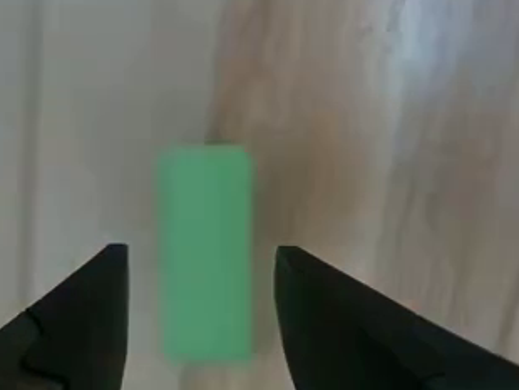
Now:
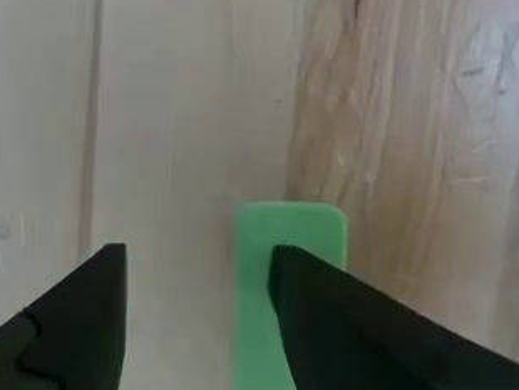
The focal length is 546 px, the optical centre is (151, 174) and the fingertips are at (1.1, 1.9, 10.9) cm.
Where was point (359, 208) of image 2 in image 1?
[269, 150]
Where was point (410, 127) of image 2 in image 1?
[313, 82]
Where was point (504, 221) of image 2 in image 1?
[389, 164]
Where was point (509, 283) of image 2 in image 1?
[389, 216]
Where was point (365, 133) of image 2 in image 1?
[276, 84]
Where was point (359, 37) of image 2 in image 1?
[272, 0]
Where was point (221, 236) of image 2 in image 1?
[151, 175]
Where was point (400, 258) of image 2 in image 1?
[302, 195]
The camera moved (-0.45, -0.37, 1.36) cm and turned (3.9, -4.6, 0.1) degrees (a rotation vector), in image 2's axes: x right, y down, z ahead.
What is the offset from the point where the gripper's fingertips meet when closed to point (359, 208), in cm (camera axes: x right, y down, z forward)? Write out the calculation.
Same point in image 1: (269, 150)
Lens distortion: small
With the camera's turn undone = (269, 150) rotated by (-3.9, 4.6, -0.1) degrees = (316, 187)
Disparity in x = 316 − 359 = -43 px
Pixels from centre = 316 − 151 = 165 px
Depth = (focal length × move right − pixels from centre × move ahead) / disparity = (546 × (-0.45) − 165 × 1.36) / (-43) = (-245.7 − 224.4) / (-43) = -470.1 / (-43) = 10.9 cm
Right of the camera = (x − centre x) × depth / focal length = (359 − 151) × 10.9 / 546 = 4.2 cm
Down from the camera = (y − centre y) × depth / focal length = (208 − 174) × 10.9 / 546 = 0.7 cm
From the fingertips = (right, down, depth) − fingertips = (4.2, 0.7, 10.9) − (1.1, 1.9, 10.9) = (3.1, -1.2, 0.0) cm
Between the fingers? maybe
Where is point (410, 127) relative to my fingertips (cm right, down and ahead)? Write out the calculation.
Same point in image 1: (313, 82)
Lens distortion: small
With the camera's turn undone = (313, 82) rotated by (-3.9, 4.6, -0.1) degrees = (360, 118)
Disparity in x = 360 − 410 = -50 px
Pixels from centre = 360 − 151 = 209 px
Depth = (focal length × move right − pixels from centre × move ahead) / disparity = (546 × (-0.45) − 209 × 1.36) / (-50) = (-245.7 − 284.24) / (-50) = -529.94 / (-50) = 10.6 cm
Right of the camera = (x − centre x) × depth / focal length = (410 − 151) × 10.6 / 546 = 5.0 cm
Down from the camera = (y − centre y) × depth / focal length = (127 − 174) × 10.6 / 546 = -0.9 cm
From the fingertips = (right, down, depth) − fingertips = (5.0, -0.9, 10.6) − (1.1, 1.9, 10.9) = (3.9, -2.8, -0.3) cm
Between the fingers? no
